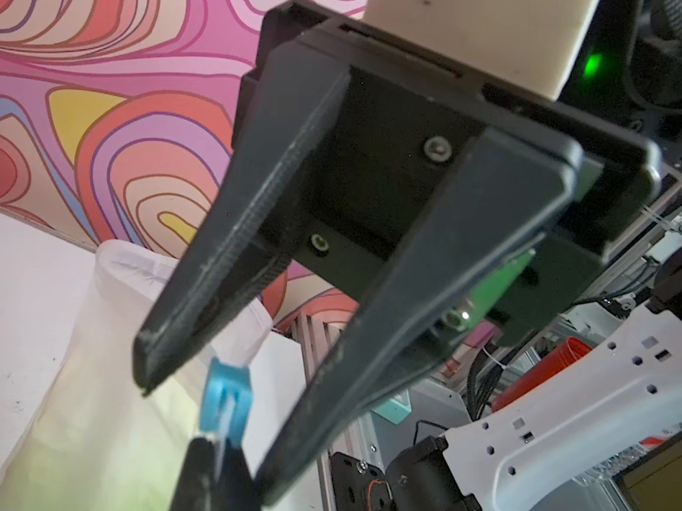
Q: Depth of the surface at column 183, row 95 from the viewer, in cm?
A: It's about 53.4 centimetres away.
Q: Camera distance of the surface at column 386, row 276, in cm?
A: Roughly 9.9 centimetres from the viewpoint.
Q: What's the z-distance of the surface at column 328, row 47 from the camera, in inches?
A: About 4.7 inches from the camera.
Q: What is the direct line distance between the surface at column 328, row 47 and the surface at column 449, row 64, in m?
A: About 0.030 metres apart.
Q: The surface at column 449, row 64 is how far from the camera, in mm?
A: About 127 millimetres from the camera.
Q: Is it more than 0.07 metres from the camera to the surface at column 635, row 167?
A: yes
